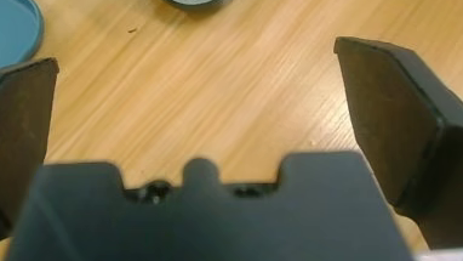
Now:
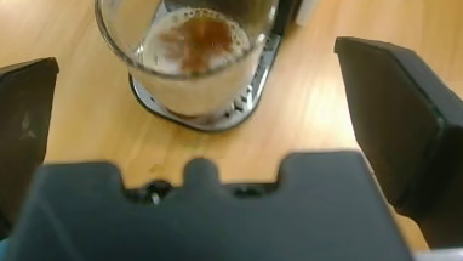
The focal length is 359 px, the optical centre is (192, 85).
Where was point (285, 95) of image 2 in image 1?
[256, 2]
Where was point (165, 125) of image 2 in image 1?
[150, 1]
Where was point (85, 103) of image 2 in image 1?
out of view
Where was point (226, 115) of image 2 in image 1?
out of view
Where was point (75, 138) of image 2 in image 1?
out of view
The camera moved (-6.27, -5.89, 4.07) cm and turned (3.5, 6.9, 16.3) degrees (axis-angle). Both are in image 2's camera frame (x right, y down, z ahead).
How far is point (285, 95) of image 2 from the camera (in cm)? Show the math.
In image 1: (256, 2)
Lens distortion: small
Without the rotation = (256, 2) rotated by (-3.5, -6.9, -16.3) degrees = (190, 17)
Shift in x = 190 - 285 = -95 px
Pixels from centre = 190 - 192 = -2 px
Depth = (focal length × move right - pixels from centre × move ahead) / shift = (359 × (-6.27) - (-2) × 4.07) / (-95) = (-2250.93 - (-8.14)) / (-95) = -2242.79 / (-95) = 23.6 cm
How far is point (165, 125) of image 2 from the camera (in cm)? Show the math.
In image 1: (150, 1)
Lens distortion: small
Without the rotation = (150, 1) rotated by (-3.5, -6.9, -16.3) degrees = (87, 43)
Shift in y = 43 - 125 = -82 px
Pixels from centre = 43 - 85 = -42 px
Depth = (focal length × move down - pixels from centre × move ahead) / shift = (359 × (-5.89) - (-42) × 4.07) / (-82) = (-2114.51 - (-170.94)) / (-82) = -1943.57 / (-82) = 23.7 cm
